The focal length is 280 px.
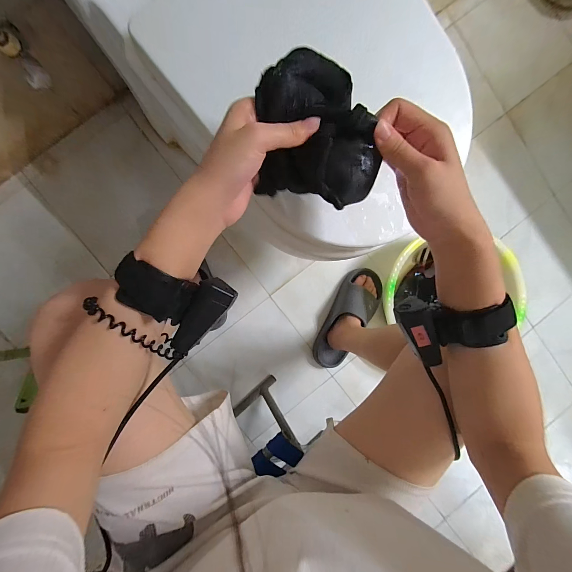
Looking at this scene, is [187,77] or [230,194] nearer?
[230,194]

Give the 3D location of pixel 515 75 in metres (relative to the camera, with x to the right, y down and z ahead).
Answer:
(0.610, -0.560, 0.746)

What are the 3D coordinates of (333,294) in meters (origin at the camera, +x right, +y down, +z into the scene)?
(0.135, 0.025, 0.789)

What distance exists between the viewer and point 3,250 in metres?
0.701

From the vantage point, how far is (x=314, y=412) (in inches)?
31.69

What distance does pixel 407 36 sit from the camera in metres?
0.360

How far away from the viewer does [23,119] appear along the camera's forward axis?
0.560 m

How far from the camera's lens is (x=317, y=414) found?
31.74 inches

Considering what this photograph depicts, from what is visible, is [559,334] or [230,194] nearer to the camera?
[230,194]

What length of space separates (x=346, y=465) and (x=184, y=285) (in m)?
0.370

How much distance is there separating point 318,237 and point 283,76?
0.196 metres

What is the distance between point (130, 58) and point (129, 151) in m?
0.368

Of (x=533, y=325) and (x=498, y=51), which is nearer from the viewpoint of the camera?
(x=498, y=51)

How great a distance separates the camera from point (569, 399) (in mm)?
895

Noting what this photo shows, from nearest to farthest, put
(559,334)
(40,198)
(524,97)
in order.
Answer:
1. (40,198)
2. (524,97)
3. (559,334)

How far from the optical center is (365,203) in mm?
364

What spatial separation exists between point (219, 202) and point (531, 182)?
100.2 cm

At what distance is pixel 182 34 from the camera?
0.328 m

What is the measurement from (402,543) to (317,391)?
0.577 m

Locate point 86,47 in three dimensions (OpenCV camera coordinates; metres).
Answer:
(-0.378, -0.452, 0.533)

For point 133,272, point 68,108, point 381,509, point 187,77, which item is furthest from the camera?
point 68,108

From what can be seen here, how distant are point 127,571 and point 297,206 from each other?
0.473 meters

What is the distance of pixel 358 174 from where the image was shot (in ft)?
0.760
